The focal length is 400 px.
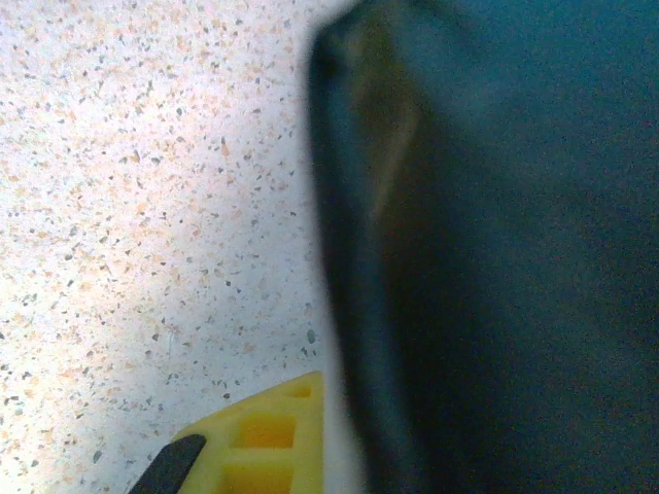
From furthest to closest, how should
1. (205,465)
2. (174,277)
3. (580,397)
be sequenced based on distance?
(174,277)
(580,397)
(205,465)

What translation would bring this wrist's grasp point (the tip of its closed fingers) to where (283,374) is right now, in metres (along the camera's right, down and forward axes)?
(-0.020, 0.018, 0.071)

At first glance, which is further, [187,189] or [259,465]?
[187,189]

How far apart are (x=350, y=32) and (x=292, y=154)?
73mm

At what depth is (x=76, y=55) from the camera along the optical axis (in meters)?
0.19

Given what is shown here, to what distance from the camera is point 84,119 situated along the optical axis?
185 millimetres

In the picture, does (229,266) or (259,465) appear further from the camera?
(229,266)

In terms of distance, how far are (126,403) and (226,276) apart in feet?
0.21

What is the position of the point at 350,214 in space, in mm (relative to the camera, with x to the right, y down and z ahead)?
(9, -14, 180)

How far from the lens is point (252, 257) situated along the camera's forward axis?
173 mm

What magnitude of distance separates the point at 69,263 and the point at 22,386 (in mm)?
52

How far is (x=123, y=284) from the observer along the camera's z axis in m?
0.17

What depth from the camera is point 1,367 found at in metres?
0.16

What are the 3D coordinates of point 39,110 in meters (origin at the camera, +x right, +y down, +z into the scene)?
(-0.136, -0.064, 0.186)

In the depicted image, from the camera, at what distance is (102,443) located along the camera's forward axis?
15.7 cm

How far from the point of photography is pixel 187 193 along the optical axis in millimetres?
179

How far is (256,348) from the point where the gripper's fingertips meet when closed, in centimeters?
7.9

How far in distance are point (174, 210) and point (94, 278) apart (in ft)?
0.14

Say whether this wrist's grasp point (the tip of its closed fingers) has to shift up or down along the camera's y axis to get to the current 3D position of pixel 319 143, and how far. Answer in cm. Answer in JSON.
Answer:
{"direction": "up", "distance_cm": 8.2}

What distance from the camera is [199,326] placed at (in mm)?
167

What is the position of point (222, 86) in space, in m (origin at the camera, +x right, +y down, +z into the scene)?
(-0.051, -0.076, 0.190)

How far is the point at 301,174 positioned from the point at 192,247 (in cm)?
5.8

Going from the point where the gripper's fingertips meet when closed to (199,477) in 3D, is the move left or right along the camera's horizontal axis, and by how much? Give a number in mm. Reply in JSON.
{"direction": "left", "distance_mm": 19}

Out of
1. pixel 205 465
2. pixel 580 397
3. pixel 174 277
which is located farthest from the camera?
pixel 174 277

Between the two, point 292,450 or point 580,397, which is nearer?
point 292,450

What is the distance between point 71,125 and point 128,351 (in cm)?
10.9

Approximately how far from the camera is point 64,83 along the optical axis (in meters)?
0.19
